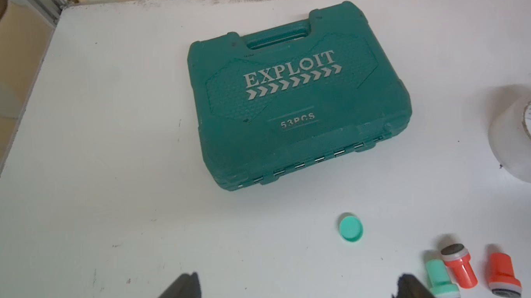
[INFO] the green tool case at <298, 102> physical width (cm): 23.8
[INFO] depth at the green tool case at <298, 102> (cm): 30.2
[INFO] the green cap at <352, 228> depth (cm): 29.4
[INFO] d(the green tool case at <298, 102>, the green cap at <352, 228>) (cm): 14.8
